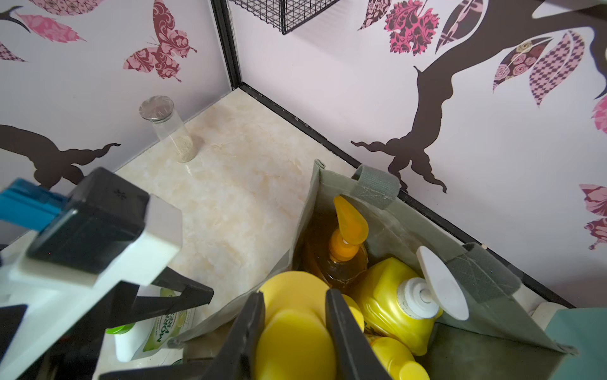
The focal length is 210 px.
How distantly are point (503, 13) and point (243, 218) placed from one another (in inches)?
21.26

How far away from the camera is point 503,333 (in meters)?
0.190

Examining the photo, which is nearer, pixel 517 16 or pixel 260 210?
pixel 517 16

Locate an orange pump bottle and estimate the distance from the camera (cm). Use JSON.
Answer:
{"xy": [345, 250], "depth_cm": 25.2}

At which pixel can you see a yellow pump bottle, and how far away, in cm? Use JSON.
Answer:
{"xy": [394, 296], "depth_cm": 23.4}

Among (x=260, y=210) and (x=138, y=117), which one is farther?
(x=138, y=117)

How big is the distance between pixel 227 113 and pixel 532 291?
2.791 ft

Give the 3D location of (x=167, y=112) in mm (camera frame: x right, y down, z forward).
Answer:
(-272, -138, 452)

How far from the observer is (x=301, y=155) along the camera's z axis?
592 mm

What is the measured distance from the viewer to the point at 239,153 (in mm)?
590

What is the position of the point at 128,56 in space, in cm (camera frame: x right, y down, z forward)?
(-38.6, -27.1, 49.0)

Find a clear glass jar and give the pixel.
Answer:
(168, 129)

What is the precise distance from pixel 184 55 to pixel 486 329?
766mm

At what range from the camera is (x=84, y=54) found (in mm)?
433

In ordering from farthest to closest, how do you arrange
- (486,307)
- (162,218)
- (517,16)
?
(517,16) → (486,307) → (162,218)

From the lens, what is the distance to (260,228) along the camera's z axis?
1.613ft

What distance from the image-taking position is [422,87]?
1.314ft

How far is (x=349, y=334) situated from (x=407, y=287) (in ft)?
0.622

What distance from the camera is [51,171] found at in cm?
49.9

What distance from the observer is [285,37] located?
52.6 cm
